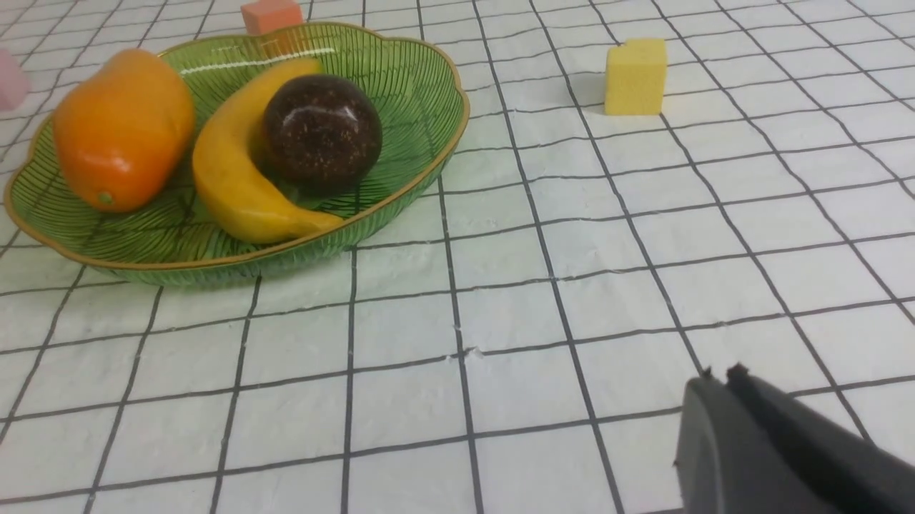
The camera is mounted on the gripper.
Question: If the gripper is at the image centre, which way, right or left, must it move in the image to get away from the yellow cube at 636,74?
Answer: Left.

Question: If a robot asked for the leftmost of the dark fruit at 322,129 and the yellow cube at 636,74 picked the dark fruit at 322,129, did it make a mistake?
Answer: No.

